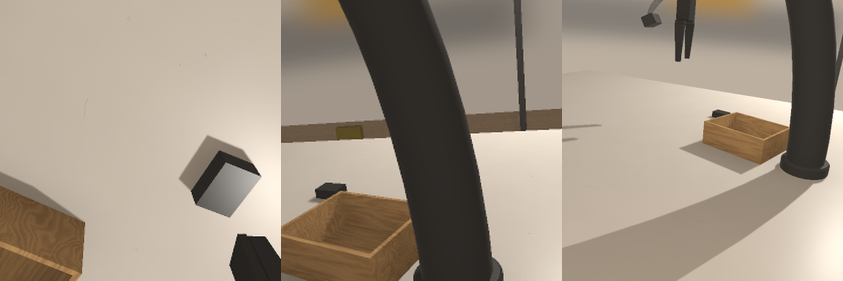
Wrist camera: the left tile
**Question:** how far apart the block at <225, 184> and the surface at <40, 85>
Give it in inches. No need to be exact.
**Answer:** Roughly 6 inches.

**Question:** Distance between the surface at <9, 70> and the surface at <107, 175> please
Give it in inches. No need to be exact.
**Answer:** Roughly 4 inches.

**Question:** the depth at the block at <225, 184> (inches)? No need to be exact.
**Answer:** Roughly 11 inches.

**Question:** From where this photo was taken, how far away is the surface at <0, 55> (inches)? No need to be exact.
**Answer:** Roughly 9 inches.

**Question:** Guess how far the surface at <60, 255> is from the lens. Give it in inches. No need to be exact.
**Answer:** Roughly 10 inches.

